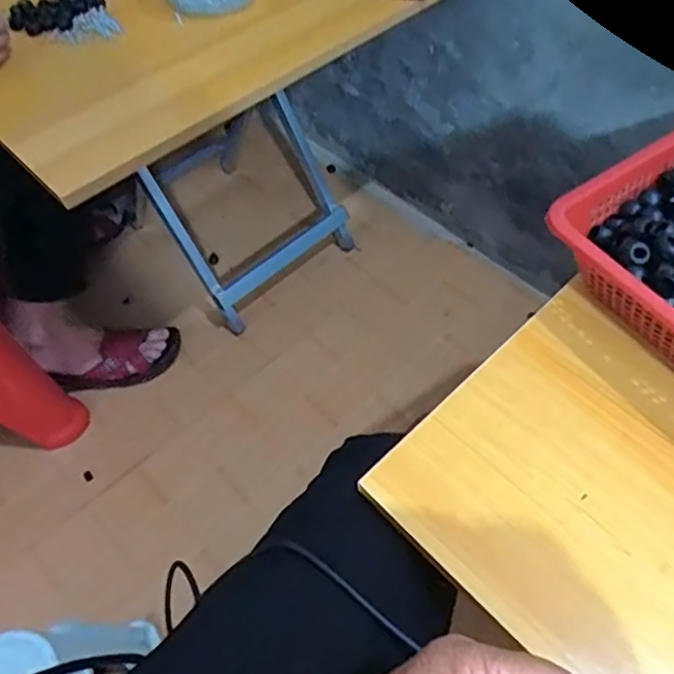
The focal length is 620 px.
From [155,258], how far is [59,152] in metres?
0.649

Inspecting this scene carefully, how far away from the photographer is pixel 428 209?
1.215 metres

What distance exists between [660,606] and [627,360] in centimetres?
15.9

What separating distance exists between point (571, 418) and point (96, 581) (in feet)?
2.386

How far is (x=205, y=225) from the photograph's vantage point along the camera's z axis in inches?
48.67

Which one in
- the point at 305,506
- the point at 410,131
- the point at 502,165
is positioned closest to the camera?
the point at 305,506

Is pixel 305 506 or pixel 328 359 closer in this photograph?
pixel 305 506

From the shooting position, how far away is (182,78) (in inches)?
26.25

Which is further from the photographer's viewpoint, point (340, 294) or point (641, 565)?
point (340, 294)

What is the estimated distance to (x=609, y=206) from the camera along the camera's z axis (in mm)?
434

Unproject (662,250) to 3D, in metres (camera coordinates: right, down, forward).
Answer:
(0.207, -0.055, 0.377)

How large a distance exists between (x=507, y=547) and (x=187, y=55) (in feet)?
2.008

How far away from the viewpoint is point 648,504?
0.364 metres

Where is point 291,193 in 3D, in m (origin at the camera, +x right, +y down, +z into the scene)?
(-0.090, -0.288, 1.228)

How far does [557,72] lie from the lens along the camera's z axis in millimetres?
787

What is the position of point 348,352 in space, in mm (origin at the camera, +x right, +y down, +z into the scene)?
(22, 26, 1058)

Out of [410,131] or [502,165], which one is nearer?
[502,165]

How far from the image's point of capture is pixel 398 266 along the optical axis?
1163 mm

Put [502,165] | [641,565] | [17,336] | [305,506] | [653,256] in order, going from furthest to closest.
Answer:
[502,165] → [17,336] → [305,506] → [653,256] → [641,565]

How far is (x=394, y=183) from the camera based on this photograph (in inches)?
49.19

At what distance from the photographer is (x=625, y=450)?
384mm

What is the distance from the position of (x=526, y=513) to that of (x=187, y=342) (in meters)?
0.806

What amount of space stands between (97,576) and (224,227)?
0.651 meters
